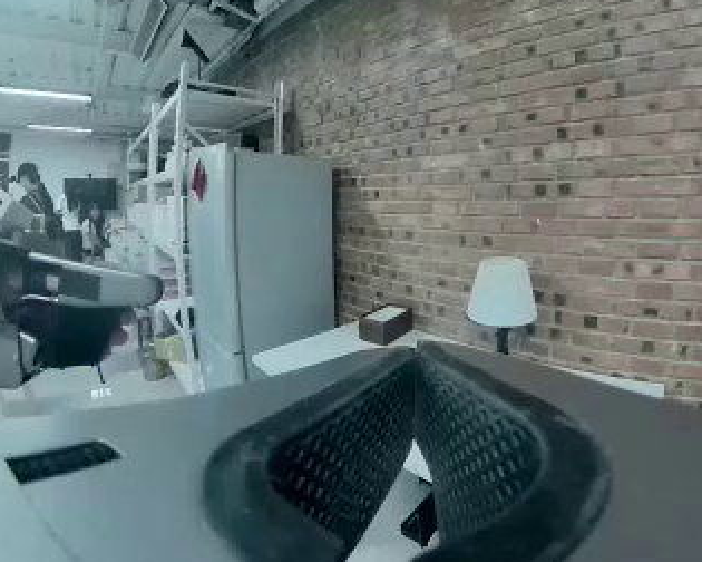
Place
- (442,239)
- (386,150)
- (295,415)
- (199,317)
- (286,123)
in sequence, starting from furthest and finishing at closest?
(286,123) → (199,317) → (386,150) → (442,239) → (295,415)

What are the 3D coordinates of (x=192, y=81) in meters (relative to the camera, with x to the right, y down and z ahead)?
(-0.883, -0.976, 1.529)

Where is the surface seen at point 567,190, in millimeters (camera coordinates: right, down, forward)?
(645, -242, 851)

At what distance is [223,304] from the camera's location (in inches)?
55.40

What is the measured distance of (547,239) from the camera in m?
0.939

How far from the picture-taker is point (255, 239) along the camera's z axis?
1.395 metres

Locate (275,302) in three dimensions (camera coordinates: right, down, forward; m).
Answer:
(-0.325, 0.096, 1.509)

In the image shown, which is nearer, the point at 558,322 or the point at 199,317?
the point at 558,322

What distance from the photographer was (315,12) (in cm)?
162.6

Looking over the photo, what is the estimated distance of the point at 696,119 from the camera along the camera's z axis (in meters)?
0.515

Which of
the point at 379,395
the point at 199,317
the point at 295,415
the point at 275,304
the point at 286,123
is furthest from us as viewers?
the point at 286,123

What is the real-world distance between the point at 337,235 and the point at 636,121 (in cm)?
140.3

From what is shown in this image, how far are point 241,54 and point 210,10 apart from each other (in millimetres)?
751

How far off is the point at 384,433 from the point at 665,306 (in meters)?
1.041

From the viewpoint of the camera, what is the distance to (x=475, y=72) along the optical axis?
0.974 meters

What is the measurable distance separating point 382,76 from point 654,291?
1.354 meters

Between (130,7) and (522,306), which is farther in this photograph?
(130,7)

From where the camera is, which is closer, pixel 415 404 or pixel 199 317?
pixel 415 404

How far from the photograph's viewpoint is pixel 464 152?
3.582 feet

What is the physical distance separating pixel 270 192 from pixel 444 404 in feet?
4.638

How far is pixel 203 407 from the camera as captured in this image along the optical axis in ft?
0.247

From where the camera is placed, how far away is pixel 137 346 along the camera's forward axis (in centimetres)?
267.2

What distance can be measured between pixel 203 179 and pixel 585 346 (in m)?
1.562
